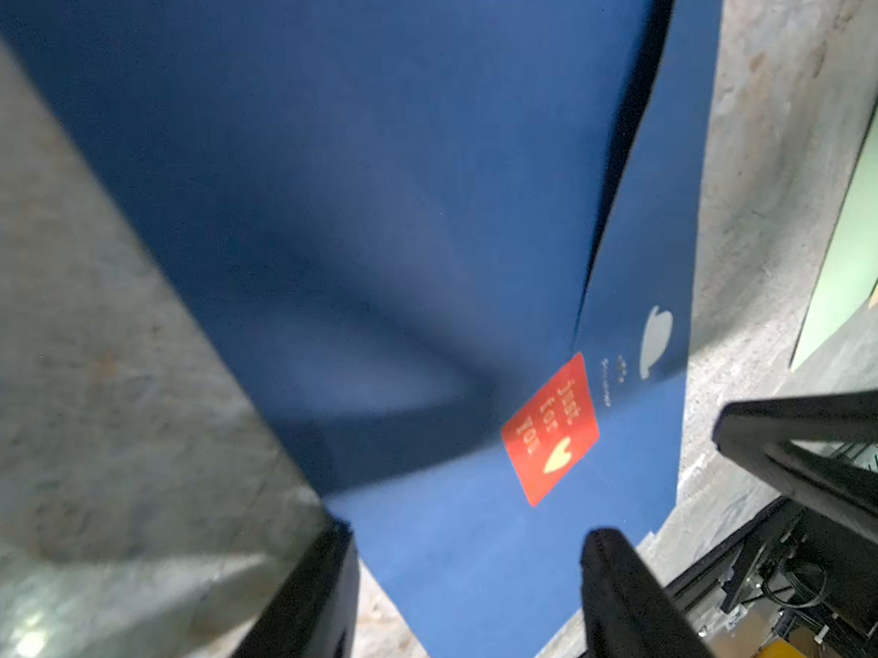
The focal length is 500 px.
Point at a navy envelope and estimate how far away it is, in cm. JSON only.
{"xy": [375, 85], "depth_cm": 6.7}
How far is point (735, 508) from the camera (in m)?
0.29
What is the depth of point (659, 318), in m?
0.14
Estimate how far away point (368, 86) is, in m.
0.07
